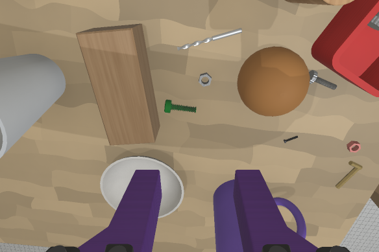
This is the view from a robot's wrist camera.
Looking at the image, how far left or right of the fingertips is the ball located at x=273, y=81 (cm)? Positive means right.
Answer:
+6.4
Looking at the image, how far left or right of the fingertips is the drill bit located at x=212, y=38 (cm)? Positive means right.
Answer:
+1.5
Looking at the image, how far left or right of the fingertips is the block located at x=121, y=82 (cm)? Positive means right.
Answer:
-7.2
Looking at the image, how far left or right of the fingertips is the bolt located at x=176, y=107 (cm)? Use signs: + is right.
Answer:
-2.4
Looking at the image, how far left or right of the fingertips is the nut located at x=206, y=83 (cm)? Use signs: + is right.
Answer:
+1.0
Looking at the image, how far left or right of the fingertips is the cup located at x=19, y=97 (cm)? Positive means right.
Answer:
-14.3
